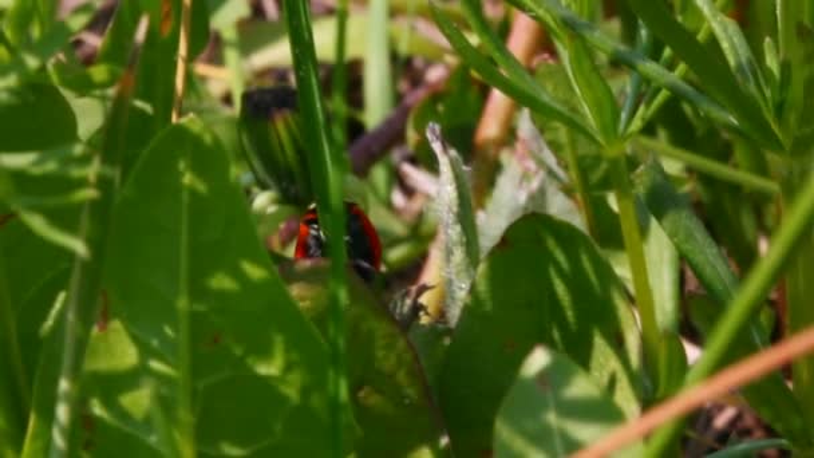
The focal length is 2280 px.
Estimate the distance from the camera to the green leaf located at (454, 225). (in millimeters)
roughly 158 millimetres
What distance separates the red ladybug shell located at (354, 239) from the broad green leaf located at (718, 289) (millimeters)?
roughly 30 millimetres
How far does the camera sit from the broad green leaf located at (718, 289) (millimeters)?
roughly 143 millimetres
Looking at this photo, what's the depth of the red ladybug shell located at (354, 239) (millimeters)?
roughly 161 millimetres
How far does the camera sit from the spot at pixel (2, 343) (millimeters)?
roughly 138 millimetres
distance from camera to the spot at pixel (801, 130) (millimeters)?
roughly 137 millimetres
